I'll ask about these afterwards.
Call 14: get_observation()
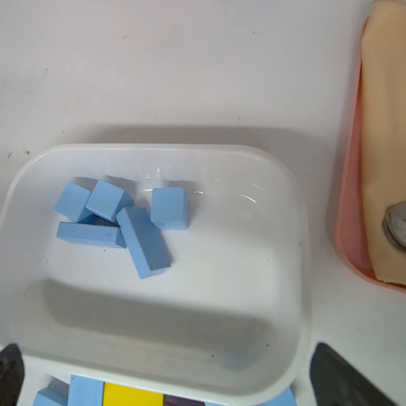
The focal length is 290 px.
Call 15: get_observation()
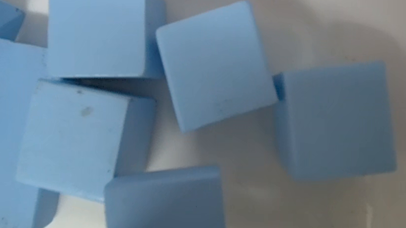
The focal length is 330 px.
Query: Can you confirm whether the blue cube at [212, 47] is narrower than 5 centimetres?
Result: yes
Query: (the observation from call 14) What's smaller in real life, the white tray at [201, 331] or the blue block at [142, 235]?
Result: blue block
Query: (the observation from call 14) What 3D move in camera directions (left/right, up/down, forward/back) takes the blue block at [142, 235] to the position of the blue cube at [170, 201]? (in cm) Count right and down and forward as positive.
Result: [2.6, -2.8, 0.0]
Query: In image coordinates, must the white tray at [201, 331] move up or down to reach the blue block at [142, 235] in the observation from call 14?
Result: up
